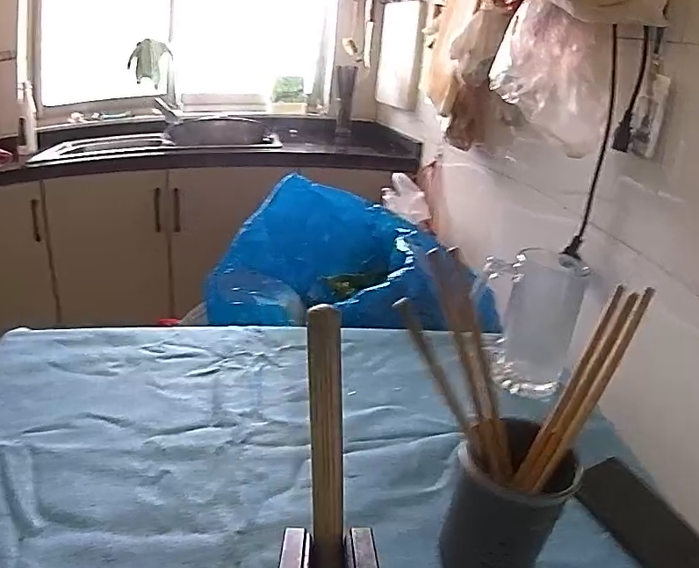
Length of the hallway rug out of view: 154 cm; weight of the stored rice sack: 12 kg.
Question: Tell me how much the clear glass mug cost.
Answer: Can't tell from the photo.

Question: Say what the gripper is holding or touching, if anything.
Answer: The gripper is holding an upright wooden stick that looks like a chopstick.

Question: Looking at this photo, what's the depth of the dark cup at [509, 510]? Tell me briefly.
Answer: It's roughly 0.293 m from the lens.

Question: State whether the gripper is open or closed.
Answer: The gripper is closed around something, with its jaws nearly together.

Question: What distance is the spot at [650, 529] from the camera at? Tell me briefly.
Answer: Close to 0.379 m.

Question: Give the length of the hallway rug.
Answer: The hallway rug is 154 cm long.

